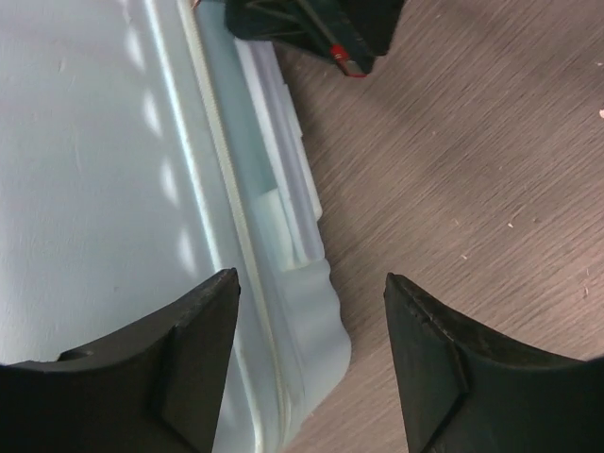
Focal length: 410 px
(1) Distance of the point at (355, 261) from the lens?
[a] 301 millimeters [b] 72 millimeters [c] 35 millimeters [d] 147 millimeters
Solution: [a] 301 millimeters
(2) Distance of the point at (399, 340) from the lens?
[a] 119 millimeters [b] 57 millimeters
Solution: [a] 119 millimeters
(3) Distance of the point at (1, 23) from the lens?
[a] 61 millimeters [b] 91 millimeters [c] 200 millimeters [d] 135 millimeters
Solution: [d] 135 millimeters
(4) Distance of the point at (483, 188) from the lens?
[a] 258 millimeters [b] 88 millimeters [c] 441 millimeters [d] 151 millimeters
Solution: [a] 258 millimeters
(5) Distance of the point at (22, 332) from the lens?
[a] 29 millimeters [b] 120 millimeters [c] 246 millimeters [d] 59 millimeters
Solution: [b] 120 millimeters
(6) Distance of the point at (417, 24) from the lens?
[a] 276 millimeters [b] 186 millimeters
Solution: [a] 276 millimeters
